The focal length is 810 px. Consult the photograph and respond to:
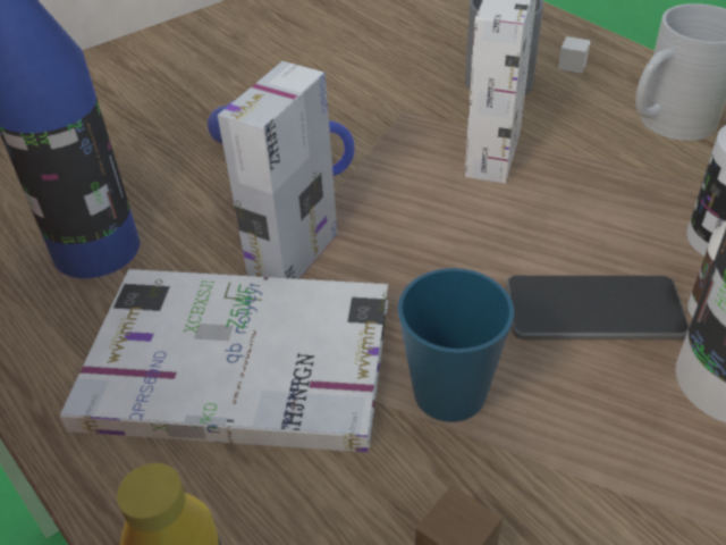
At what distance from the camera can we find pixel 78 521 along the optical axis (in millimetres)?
544

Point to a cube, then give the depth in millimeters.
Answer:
[574, 55], 923 millimeters

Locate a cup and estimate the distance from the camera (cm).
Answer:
(454, 323), 59.8 cm

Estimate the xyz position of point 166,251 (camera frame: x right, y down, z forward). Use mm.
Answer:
(-176, -19, 733)

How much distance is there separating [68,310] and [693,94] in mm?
625

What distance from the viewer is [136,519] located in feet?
1.264

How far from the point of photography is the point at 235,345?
24.52 inches

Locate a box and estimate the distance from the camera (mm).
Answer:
(281,170), 614 mm

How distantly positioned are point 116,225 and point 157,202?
0.314 feet

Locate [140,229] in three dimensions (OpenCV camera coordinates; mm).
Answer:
(-205, -39, 756)

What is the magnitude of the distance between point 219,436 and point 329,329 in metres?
0.117

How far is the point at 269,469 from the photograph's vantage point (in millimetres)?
566

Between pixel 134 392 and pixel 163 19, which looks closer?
pixel 134 392

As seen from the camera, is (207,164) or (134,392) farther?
(207,164)

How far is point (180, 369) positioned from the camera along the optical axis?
0.608m

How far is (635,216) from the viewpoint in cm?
74.7

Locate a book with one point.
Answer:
[235,361]

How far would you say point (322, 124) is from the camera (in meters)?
0.648

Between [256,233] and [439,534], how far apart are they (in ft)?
0.938

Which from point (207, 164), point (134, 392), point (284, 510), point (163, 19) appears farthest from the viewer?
point (163, 19)

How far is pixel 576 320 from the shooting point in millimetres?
644
